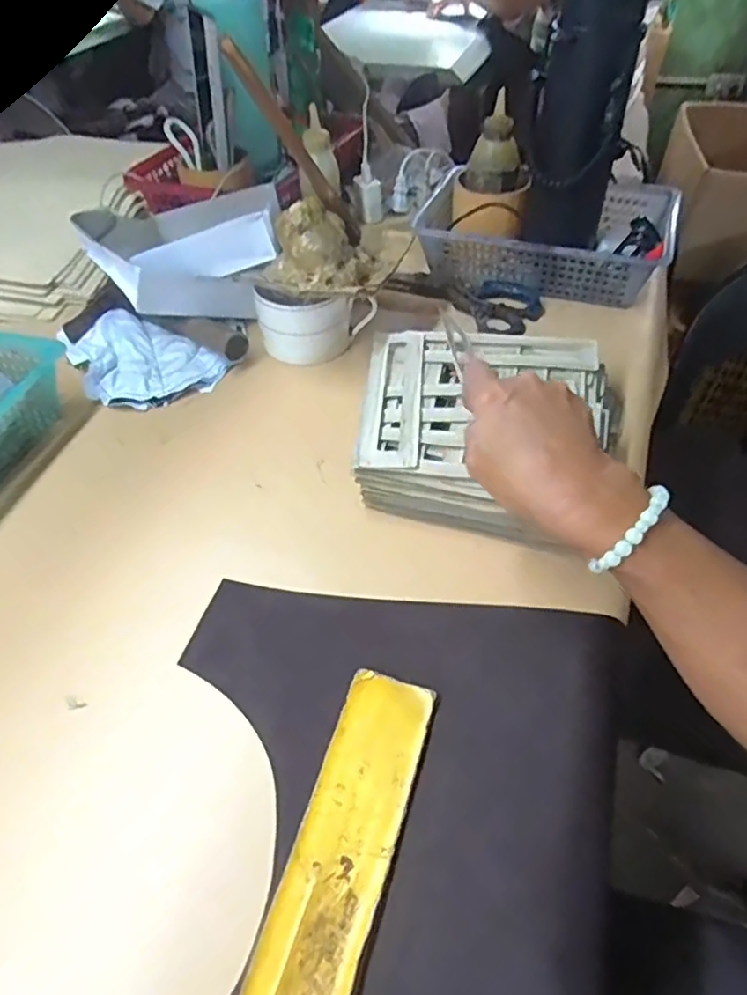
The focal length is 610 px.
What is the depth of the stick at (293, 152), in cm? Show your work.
Opposite edges: (221, 36), (359, 242)
True size ≈ 18.6 cm
Size in pixels = √((359 − 221)² + (242 − 36)²) = 248 px
Depth = focal length × true size ÷ size in pixels = 610 × 18.6 ÷ 248 = 45.8 cm
